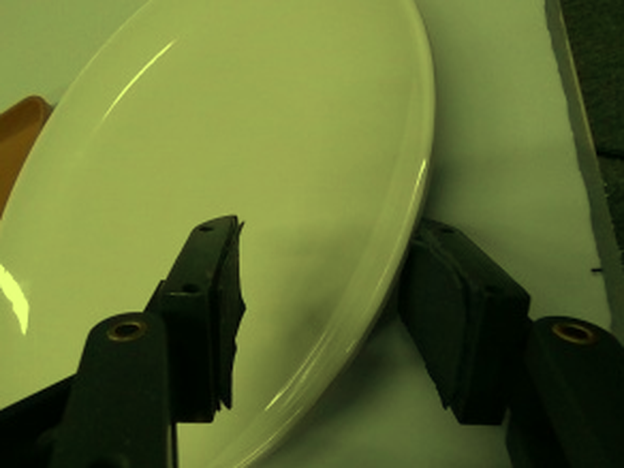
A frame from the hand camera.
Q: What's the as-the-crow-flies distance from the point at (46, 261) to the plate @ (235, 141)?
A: That's roughly 4.1 inches.
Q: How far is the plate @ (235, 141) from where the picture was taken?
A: I'd estimate 6.5 inches.
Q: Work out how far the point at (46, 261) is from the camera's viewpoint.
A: About 7.6 inches.
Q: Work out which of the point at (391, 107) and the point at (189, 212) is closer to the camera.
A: The point at (391, 107) is closer.
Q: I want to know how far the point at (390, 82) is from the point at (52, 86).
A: Close to 10.2 inches.
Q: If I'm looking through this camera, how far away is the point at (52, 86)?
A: It's 11.3 inches away.
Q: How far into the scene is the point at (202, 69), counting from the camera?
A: About 7.3 inches.
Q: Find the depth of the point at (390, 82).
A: Maybe 4.5 inches.
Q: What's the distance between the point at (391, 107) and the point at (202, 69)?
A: Estimated: 4.1 inches.
